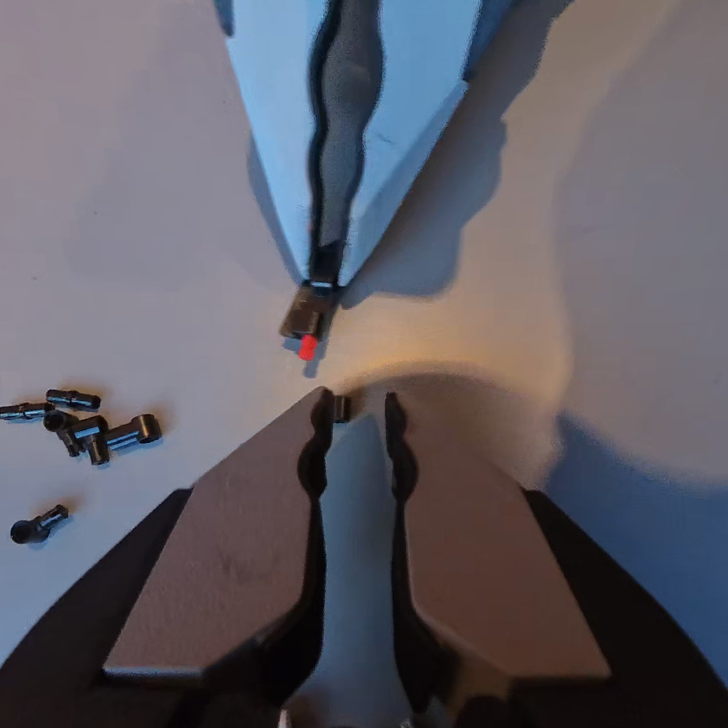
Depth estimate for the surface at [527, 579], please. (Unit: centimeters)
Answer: 7.2 cm
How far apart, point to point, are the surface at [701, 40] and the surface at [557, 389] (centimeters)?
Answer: 15.2 cm
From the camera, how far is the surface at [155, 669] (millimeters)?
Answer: 58 mm
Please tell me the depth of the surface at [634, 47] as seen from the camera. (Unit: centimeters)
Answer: 21.3 cm
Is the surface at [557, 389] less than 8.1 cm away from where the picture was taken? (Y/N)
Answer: N
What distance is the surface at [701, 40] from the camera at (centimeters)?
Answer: 21.4 cm
